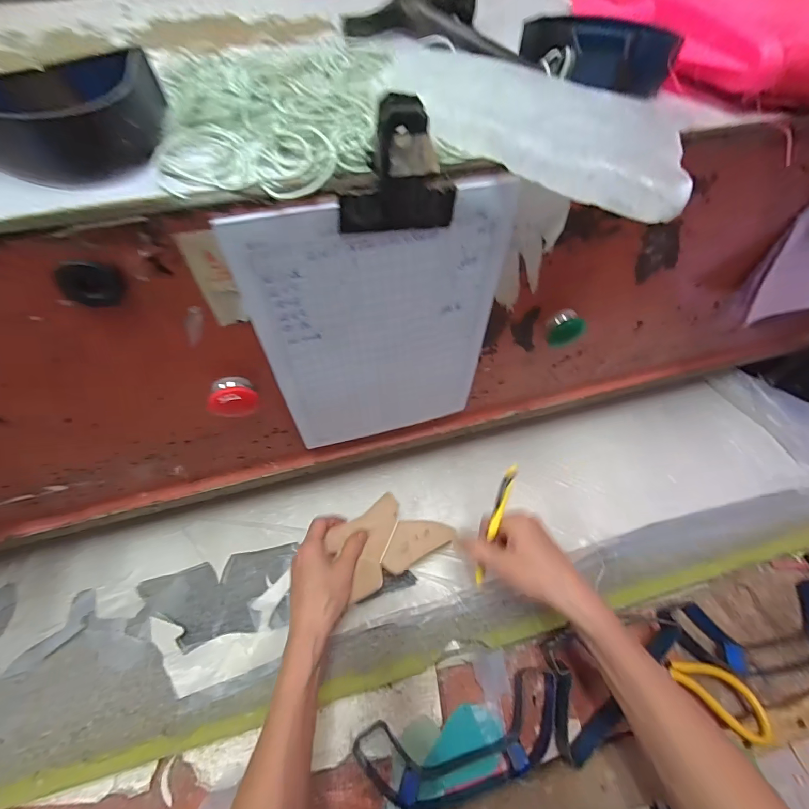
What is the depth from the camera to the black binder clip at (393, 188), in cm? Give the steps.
Opposite edges: (397, 93), (397, 230)
Real size parallel to the image plane ≈ 8.2 cm
Apparent size = 230 - 93 = 137 px
Focal length ≈ 380 px
Distance from the camera = focal length × real size / apparent size = 380 × 8.2 / 137 = 22.7 cm
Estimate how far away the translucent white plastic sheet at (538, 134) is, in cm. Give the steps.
Opposite edges: (380, 77), (691, 177)
Real size parallel to the image plane ≈ 20.8 cm
Apparent size = √((691 - 380)² + (177 - 77)²) = 327 px
Distance from the camera = focal length × real size / apparent size = 380 × 20.8 / 327 = 24.2 cm
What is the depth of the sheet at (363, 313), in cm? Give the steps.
Opposite edges: (212, 230), (517, 186)
Real size parallel to the image plane ≈ 27.4 cm
Apparent size = √((517 - 212)² + (230 - 186)²) = 308 px
Distance from the camera = focal length × real size / apparent size = 380 × 27.4 / 308 = 33.8 cm
